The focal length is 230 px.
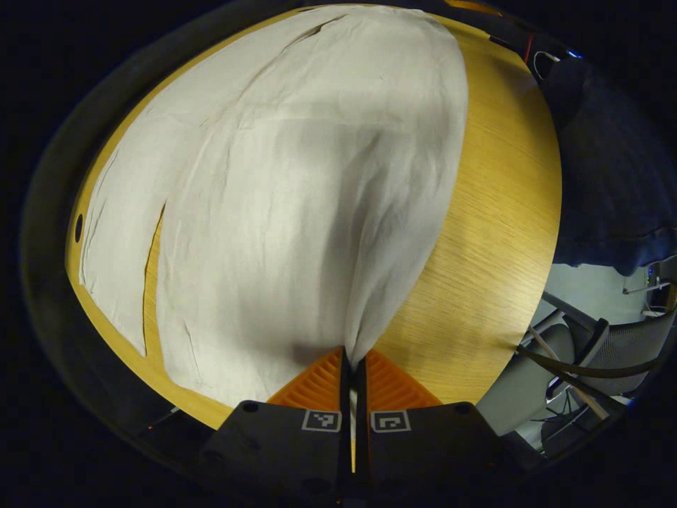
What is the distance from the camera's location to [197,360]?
0.555 ft

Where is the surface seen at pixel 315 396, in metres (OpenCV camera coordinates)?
(-0.012, 0.074, 0.084)

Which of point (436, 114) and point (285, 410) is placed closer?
point (285, 410)

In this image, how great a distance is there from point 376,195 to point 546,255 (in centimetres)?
16.0

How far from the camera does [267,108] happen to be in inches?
5.98

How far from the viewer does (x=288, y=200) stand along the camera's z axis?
5.93 inches

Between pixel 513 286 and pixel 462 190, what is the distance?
9.6 centimetres

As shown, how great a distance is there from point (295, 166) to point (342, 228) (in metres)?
0.06

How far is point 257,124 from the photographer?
0.503ft

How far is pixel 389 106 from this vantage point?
0.452ft

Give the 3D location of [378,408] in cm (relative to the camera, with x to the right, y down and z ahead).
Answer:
(1.5, 7.4, 7.3)

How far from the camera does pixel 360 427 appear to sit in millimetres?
61

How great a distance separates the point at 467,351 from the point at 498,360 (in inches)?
1.60

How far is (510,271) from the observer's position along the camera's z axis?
0.14 m

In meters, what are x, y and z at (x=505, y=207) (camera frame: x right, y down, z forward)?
(0.130, -0.043, 0.138)

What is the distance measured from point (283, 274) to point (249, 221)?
5.1 centimetres

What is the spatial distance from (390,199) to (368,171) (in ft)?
0.09

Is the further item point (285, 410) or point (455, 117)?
point (455, 117)

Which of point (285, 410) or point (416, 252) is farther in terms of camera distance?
point (416, 252)

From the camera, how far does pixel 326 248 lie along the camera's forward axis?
5.83 inches

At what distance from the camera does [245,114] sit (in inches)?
6.13
